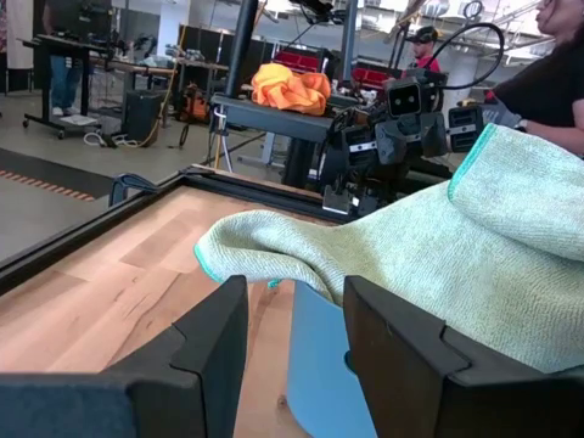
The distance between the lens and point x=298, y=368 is 281 millimeters.
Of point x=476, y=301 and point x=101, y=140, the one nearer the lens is point x=476, y=301.
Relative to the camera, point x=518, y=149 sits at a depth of 273 millimeters.
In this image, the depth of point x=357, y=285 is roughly 100 millimeters.
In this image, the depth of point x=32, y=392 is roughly 33 millimeters.
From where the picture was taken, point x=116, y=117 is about 4932 millimeters away.
